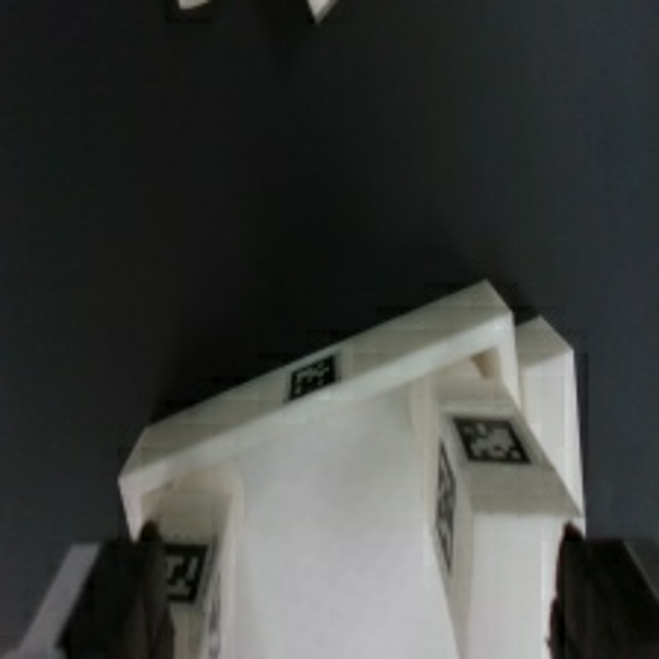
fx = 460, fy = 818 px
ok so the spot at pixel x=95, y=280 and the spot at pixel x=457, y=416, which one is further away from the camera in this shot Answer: the spot at pixel x=95, y=280
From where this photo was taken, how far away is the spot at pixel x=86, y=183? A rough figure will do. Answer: about 21 centimeters
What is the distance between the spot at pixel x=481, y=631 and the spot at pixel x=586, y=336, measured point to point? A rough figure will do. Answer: about 12 centimeters
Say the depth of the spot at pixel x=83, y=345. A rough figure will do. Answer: about 22 centimeters
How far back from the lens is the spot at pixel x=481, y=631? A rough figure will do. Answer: about 13 centimeters
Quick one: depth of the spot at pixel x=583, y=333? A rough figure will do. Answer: about 22 centimeters
